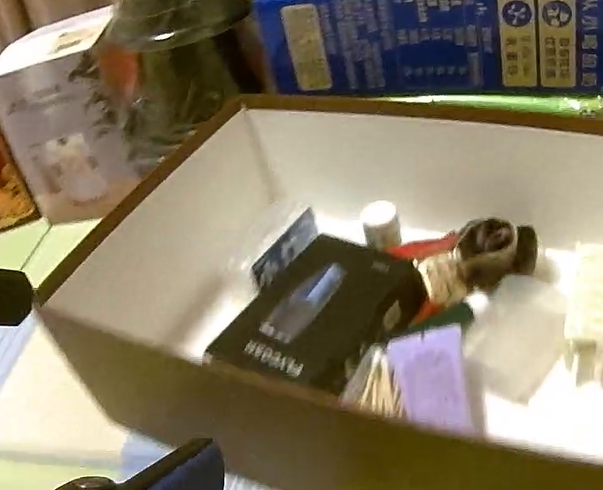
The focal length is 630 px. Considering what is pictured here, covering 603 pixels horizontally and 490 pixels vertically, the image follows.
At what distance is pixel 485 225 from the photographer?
1.333ft

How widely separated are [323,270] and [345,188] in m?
0.108

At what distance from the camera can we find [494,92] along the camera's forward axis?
17.85 inches

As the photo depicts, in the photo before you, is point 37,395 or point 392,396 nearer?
point 392,396

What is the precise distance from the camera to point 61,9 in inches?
59.63

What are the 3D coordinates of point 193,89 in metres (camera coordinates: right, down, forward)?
(-0.093, -0.129, 0.518)

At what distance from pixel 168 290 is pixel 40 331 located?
15.2 centimetres

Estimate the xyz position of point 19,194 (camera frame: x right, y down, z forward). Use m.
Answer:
(-0.310, -0.058, 0.645)

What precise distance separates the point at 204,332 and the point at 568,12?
13.74 inches

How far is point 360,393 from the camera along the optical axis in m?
0.364

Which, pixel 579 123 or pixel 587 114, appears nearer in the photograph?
pixel 579 123

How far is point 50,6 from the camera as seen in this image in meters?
1.500

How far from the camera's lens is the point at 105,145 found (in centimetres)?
57.9

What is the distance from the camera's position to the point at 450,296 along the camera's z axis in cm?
41.0

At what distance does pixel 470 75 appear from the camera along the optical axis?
45.0 cm

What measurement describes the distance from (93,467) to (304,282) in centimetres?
19.2

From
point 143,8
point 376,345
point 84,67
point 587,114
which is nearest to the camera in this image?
point 376,345

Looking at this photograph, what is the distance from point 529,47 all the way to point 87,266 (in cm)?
33.6

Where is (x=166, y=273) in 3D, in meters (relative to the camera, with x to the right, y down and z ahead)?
(-0.099, 0.019, 0.457)

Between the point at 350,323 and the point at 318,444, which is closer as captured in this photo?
the point at 318,444

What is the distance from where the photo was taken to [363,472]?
0.898 feet

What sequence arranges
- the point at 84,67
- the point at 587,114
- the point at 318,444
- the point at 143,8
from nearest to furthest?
the point at 318,444, the point at 587,114, the point at 143,8, the point at 84,67

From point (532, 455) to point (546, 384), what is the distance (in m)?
0.170
